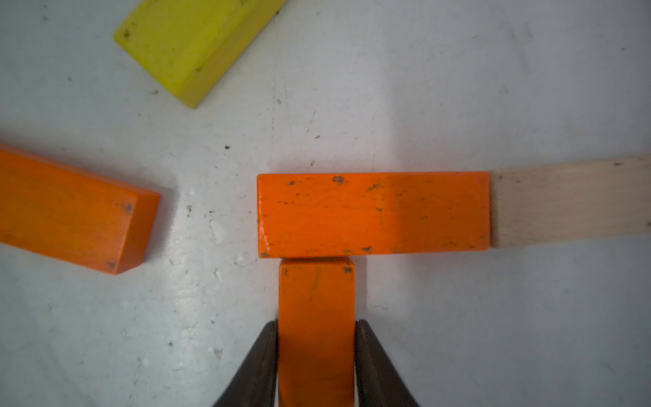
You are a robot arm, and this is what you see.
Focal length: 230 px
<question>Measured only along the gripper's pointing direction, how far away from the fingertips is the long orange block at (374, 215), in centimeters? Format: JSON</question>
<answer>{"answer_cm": 1.2}</answer>
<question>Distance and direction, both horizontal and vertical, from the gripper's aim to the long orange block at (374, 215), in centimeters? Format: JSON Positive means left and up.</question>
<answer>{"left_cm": -2.1, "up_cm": 4.6}</answer>
